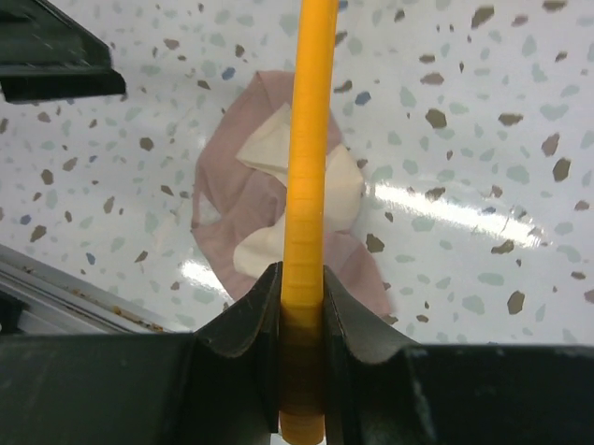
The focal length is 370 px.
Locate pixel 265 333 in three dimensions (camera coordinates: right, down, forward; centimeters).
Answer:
(-0.7, 2.4, 8.0)

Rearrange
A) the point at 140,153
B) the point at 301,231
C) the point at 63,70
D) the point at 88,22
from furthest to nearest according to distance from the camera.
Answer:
1. the point at 88,22
2. the point at 140,153
3. the point at 63,70
4. the point at 301,231

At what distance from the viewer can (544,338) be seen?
297 millimetres

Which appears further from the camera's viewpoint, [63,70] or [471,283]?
[471,283]

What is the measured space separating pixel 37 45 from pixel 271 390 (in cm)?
19.3

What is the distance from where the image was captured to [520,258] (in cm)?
30.7

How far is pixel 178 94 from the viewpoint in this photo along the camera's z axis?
403 millimetres

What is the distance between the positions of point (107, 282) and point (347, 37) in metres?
0.36

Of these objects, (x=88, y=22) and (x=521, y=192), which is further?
(x=88, y=22)

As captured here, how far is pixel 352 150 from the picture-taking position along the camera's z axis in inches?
13.83

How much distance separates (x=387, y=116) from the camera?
0.35m

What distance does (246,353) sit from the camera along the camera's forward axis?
6.2cm

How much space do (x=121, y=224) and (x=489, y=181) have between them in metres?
0.38

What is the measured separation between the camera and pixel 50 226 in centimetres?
42.9

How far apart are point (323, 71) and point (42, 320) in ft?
1.50

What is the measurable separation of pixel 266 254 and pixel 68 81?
0.615 feet

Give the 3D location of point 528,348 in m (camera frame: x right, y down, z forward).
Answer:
(0.021, 0.012, 0.033)

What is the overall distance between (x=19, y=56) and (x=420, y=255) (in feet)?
1.00

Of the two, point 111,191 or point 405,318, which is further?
point 111,191

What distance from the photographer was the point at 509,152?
0.32 metres

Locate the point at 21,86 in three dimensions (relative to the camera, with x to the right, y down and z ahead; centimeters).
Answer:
(-18.9, -9.3, 25.6)

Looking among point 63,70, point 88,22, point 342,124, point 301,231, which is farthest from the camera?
point 88,22

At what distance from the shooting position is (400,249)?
332 millimetres
